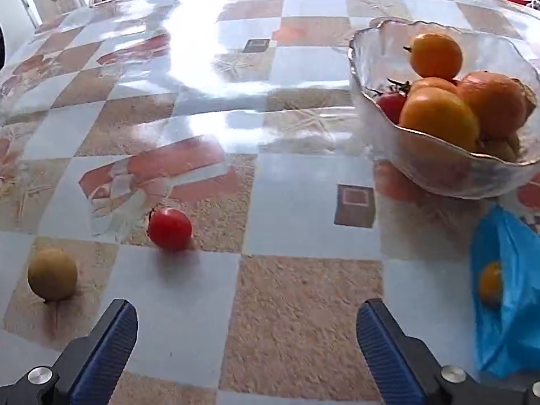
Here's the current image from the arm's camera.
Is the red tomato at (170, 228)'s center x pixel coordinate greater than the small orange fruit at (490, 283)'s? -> no
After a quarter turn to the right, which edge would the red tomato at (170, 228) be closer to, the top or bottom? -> top
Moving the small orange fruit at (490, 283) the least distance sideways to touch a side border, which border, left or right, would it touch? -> right
